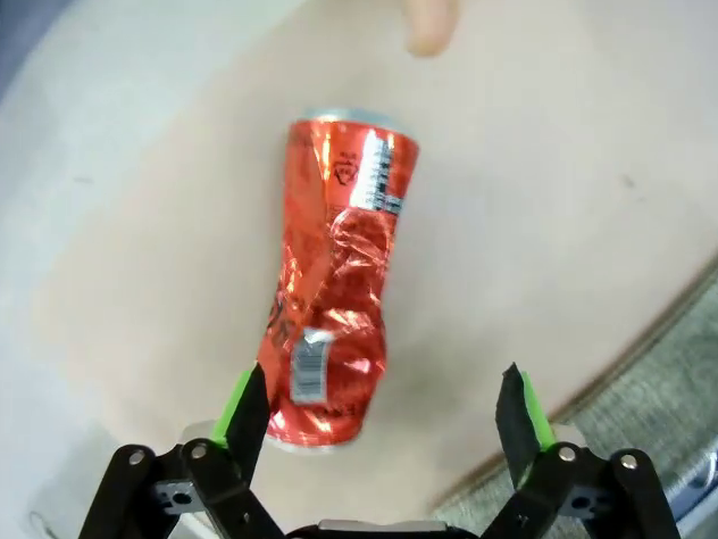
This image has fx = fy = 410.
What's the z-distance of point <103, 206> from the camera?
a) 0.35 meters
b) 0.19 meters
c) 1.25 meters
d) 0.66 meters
b
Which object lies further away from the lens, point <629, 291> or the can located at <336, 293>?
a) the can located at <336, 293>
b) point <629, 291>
b
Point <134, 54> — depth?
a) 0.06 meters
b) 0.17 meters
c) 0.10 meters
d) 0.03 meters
b
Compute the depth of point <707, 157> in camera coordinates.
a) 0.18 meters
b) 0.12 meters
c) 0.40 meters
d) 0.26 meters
a
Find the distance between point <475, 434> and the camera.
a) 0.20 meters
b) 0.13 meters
a
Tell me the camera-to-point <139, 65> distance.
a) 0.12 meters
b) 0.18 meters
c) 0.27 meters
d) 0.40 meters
b
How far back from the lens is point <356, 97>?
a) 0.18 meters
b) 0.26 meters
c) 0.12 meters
a
